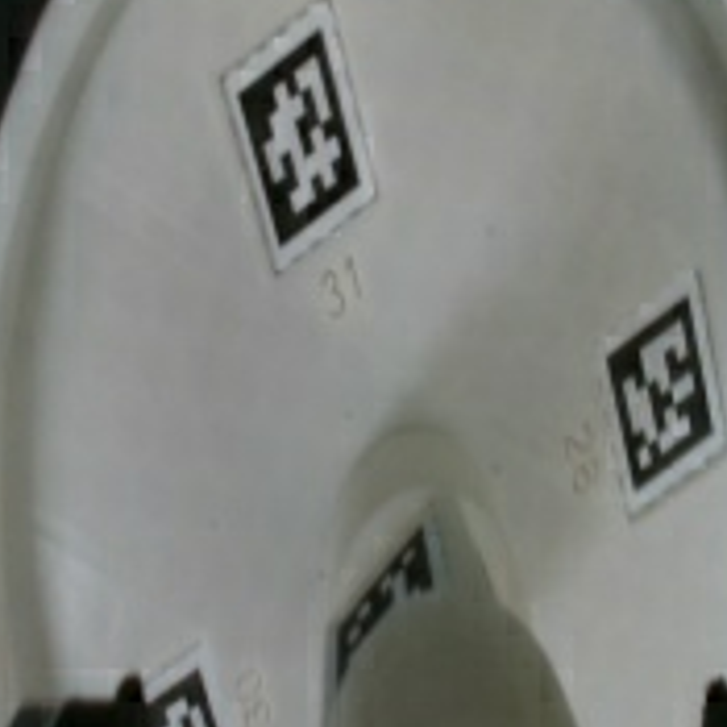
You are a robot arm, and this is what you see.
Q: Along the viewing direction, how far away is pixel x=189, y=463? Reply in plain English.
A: I'd say 15.3 cm.
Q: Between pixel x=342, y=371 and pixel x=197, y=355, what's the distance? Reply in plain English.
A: Looks like 3.3 cm.
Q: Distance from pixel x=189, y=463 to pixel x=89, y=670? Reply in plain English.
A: Close to 3.8 cm.
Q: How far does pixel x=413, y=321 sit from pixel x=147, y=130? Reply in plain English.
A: Straight line: 6.3 cm.
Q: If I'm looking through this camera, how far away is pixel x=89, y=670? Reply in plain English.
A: Around 15.8 cm.
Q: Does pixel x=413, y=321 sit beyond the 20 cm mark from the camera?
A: no
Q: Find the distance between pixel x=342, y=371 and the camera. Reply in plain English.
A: About 15.2 cm from the camera.
